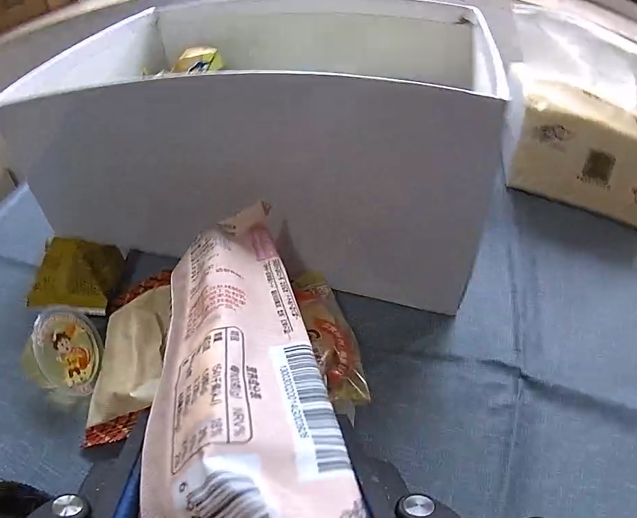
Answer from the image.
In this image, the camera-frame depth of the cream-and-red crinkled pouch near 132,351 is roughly 0.21 m.
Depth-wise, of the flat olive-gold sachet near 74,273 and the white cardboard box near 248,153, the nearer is the white cardboard box.
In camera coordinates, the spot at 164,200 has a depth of 0.24 m.
